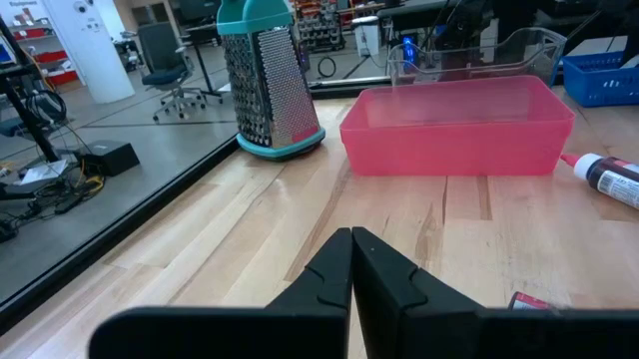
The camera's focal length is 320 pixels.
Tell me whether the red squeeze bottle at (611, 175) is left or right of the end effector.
Relative to the end effector, the red squeeze bottle at (611, 175) falls on the right.
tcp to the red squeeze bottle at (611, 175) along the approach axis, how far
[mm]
Along the tool axis, the red squeeze bottle at (611, 175) sits beyond the tool tip by 186 mm.
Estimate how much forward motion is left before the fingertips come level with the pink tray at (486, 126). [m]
For the fingertips to be even with the pink tray at (486, 126), the arm must advance 0.246 m.
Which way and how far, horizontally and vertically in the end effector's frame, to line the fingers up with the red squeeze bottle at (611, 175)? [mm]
To line the gripper up with the red squeeze bottle at (611, 175) in its own frame, it should move 258 mm right and 39 mm down.
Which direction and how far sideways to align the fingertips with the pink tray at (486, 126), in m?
Laterally, the pink tray at (486, 126) lies away from the gripper tips by 0.164 m right.
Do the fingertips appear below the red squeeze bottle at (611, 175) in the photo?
Yes.
